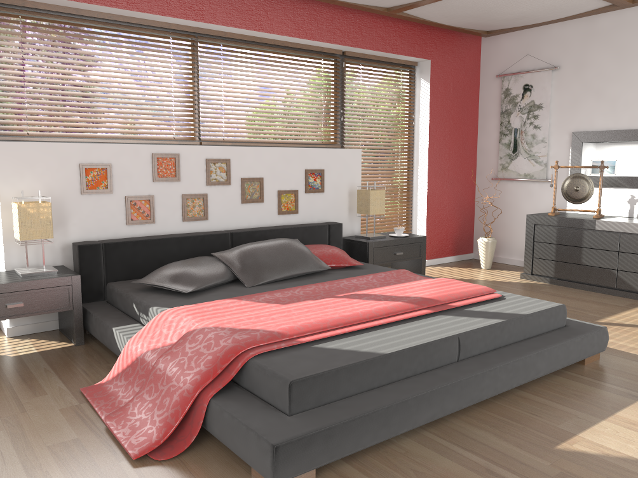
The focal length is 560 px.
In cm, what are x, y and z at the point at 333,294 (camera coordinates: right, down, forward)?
(8, 31, 320)

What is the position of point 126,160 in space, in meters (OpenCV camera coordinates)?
(-1.31, -0.53, 3.83)

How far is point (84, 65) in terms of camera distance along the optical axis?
3920mm

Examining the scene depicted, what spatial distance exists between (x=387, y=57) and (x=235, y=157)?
2100 mm

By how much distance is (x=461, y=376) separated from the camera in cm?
236

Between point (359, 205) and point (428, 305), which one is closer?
point (428, 305)

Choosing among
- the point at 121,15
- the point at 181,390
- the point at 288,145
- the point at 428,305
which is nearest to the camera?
the point at 181,390

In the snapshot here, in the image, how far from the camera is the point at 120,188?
3.83 m

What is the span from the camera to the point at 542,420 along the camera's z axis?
2.37m

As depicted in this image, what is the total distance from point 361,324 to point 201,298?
3.41 ft

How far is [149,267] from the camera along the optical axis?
381 centimetres

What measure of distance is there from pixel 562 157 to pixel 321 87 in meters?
2.44

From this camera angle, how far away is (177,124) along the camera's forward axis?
14.2 ft

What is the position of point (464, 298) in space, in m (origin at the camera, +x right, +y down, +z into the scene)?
(0.80, 0.32, 3.09)

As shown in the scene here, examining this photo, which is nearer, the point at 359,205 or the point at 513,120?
the point at 359,205

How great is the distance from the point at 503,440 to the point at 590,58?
13.9ft

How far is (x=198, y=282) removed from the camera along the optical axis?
3.33 meters

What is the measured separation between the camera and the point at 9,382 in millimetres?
2780

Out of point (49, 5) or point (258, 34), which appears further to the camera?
point (258, 34)

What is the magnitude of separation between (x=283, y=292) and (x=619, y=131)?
11.9 feet

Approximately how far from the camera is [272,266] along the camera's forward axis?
3.65 m

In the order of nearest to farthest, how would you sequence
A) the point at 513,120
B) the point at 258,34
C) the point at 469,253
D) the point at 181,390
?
1. the point at 181,390
2. the point at 258,34
3. the point at 513,120
4. the point at 469,253

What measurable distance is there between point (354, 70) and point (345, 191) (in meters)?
1.20
